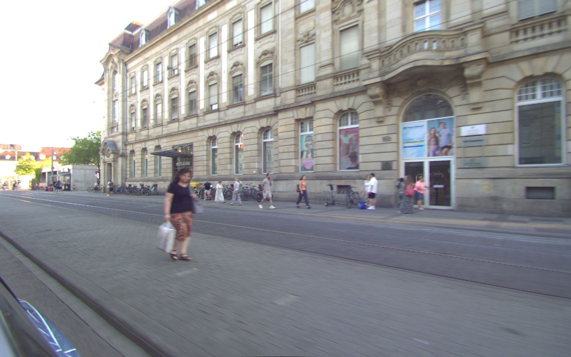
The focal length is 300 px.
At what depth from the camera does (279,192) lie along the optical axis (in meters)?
20.4

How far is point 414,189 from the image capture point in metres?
12.1

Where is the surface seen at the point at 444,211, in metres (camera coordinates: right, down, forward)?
(7.19, 1.46, 13.06)

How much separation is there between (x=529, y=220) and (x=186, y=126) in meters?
27.2

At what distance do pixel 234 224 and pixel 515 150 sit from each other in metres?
11.7

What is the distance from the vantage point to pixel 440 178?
67.0 ft

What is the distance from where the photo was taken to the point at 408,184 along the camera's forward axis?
12.3m

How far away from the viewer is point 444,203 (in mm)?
14109

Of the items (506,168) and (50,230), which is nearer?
(50,230)

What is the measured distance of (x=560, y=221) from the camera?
9576 mm

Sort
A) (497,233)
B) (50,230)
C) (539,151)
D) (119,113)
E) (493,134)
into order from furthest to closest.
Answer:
(119,113) → (539,151) → (493,134) → (50,230) → (497,233)

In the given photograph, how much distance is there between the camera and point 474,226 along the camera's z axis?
8432 millimetres

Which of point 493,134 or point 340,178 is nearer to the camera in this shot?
point 493,134

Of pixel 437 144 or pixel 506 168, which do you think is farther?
pixel 437 144

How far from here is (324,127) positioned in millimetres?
18035

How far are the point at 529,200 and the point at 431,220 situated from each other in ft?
16.8

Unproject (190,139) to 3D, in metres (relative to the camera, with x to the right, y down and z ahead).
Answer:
(-8.94, -3.66, 29.23)

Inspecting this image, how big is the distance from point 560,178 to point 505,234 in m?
5.91

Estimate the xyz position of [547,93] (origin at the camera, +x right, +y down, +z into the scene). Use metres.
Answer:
(10.62, -3.23, 11.82)

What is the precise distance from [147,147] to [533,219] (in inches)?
1392

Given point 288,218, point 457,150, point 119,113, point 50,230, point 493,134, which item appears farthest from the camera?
point 119,113

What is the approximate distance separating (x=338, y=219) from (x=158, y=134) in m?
28.2

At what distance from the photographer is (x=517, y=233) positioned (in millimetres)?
7745
